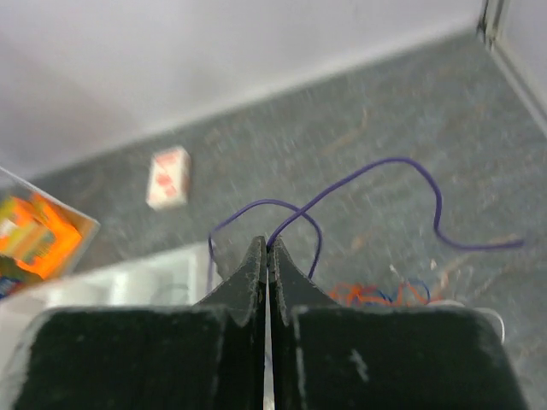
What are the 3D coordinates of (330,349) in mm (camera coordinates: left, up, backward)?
(-5, -14, -31)

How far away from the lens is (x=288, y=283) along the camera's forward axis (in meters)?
0.093

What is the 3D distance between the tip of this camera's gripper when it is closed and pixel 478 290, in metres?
0.339

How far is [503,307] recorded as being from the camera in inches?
14.25

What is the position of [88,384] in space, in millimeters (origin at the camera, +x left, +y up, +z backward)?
(16, -16, -30)

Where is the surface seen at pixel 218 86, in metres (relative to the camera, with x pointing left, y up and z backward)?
(0.105, 0.232, -0.651)

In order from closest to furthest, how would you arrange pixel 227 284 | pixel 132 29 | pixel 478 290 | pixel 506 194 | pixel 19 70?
pixel 227 284, pixel 478 290, pixel 506 194, pixel 132 29, pixel 19 70

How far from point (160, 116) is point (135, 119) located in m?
0.054

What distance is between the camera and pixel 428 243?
420mm

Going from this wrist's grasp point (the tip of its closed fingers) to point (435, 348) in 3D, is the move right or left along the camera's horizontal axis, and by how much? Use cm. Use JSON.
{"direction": "right", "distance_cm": 1.8}

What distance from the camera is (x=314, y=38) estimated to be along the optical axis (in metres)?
0.583

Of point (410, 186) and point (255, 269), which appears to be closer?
point (255, 269)

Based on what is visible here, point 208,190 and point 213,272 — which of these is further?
point 208,190

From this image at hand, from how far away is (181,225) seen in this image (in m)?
0.572

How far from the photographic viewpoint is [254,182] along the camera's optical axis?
56.2cm

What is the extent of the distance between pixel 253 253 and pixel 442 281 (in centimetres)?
35.0

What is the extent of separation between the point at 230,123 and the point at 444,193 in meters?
0.400

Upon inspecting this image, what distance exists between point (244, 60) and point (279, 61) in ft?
0.212

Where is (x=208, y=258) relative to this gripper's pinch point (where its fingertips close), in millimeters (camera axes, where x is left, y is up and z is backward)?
(84, -53, -303)

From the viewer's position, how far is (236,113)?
25.95 inches

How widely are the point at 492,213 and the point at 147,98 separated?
62.1 centimetres

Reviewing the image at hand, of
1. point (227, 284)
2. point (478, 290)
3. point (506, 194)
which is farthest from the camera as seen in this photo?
point (506, 194)

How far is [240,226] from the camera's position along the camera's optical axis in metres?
0.530

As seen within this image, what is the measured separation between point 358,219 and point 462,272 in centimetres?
14.3

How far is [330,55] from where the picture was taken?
0.614 meters

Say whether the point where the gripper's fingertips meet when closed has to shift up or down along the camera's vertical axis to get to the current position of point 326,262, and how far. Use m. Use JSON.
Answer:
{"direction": "down", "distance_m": 0.059}
